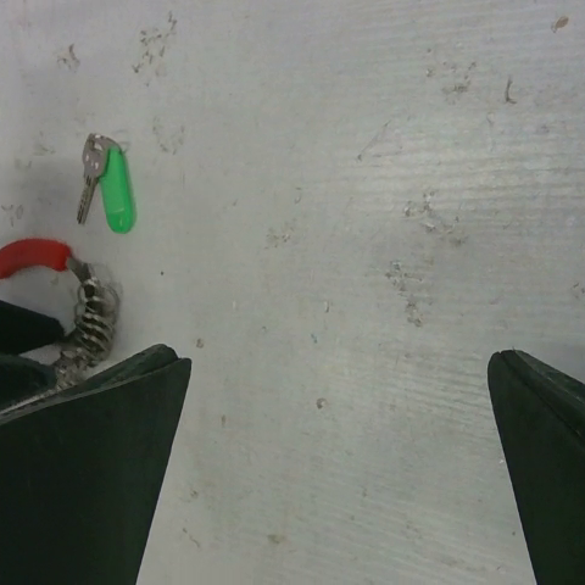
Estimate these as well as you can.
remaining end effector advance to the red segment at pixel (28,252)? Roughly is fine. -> 6 in in the pointing direction.
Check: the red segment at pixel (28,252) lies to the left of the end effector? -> Yes
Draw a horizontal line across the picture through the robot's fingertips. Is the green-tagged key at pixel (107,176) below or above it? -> The green-tagged key at pixel (107,176) appears above the robot's fingertips in the picture.
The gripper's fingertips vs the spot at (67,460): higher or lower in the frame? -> In the frame, the gripper's fingertips appear higher than the spot at (67,460).
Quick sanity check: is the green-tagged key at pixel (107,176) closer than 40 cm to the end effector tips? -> Yes
